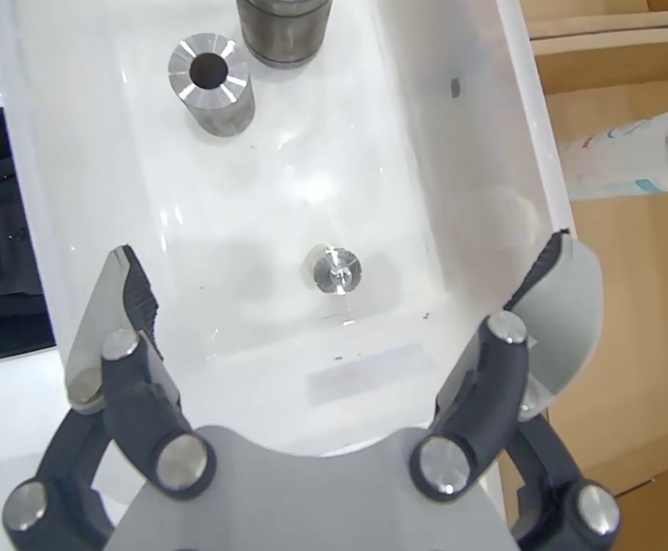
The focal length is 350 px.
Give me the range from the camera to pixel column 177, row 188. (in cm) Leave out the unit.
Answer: 20.2
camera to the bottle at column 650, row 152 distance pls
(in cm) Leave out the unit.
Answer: 15.1
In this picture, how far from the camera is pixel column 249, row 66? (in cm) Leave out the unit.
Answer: 19.7
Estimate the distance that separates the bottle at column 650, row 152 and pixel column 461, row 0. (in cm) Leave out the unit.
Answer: 11.4
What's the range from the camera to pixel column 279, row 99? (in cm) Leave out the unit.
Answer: 20.3
